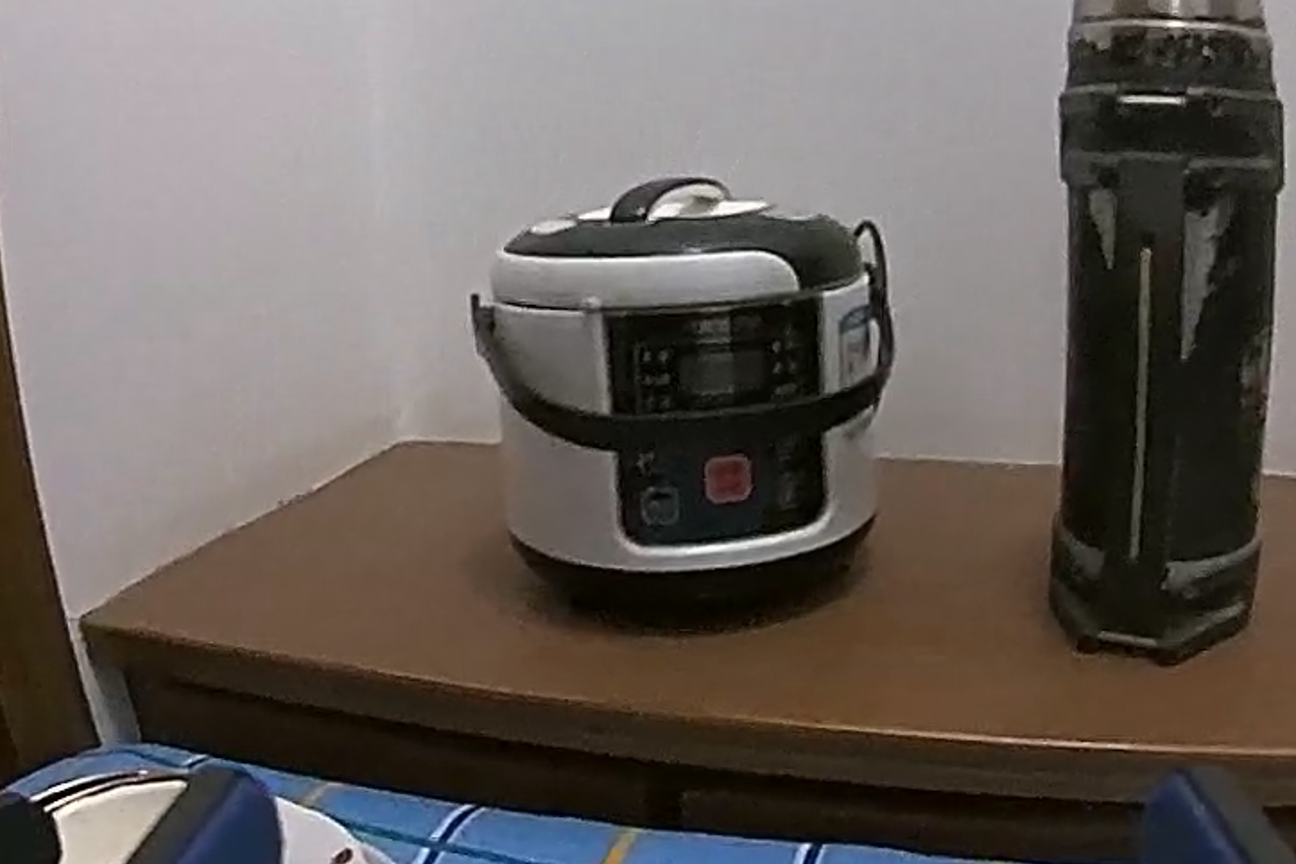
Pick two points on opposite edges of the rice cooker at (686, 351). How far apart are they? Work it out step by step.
Physical size ≈ 22.6 cm
Edge pixels: (664, 177), (718, 604)
Size in the image = sqrt((718 - 664)^2 + (604 - 177)^2) = 430 px
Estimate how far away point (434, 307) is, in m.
0.919
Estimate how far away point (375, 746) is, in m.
0.549
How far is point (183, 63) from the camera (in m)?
0.642
